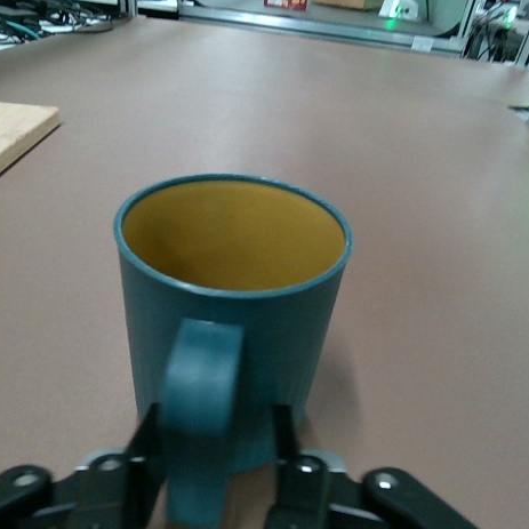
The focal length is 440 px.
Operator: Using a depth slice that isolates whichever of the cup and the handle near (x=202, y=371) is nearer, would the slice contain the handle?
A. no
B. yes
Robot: B.
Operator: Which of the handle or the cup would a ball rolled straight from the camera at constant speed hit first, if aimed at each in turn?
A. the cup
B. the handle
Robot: B.
